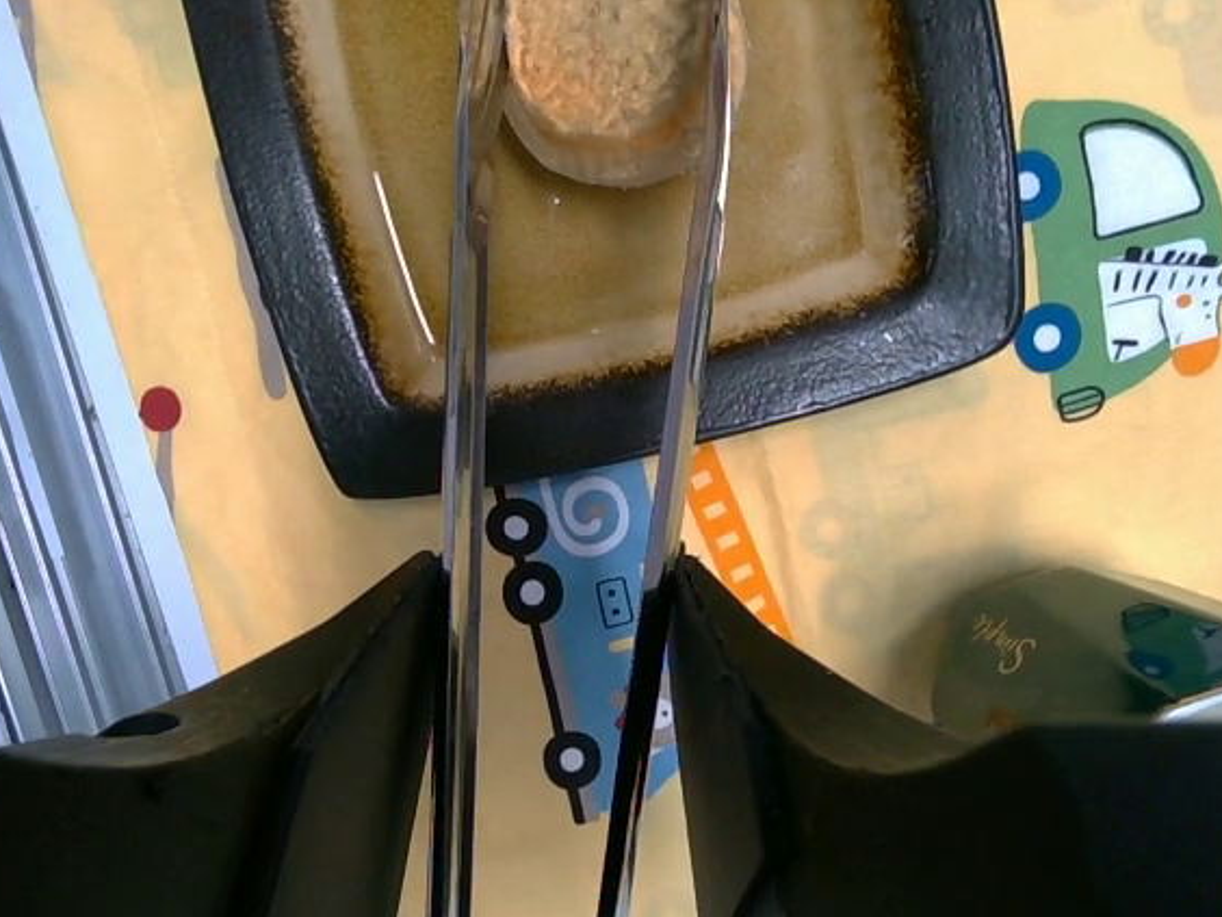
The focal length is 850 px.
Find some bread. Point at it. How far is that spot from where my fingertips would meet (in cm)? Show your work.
Where the fingertips would meet: at (556, 573), depth ~ 14.9 cm
Bread: at (607, 22), depth ~ 18.6 cm
Ahead = object depth - fingertip depth = 18.6 - 14.9 = 3.7 cm
Right of the fingertips ~ 1.0 cm
Down from the fingertips ~ -11.7 cm
Total distance = sqrt(ahead**2 + right**2 + down**2) = sqrt(3.7**2 + 1.0**2 + (-11.7)**2) = 12.3 cm
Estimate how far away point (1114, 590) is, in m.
0.195
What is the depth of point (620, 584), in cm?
25.8
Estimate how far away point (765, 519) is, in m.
0.252
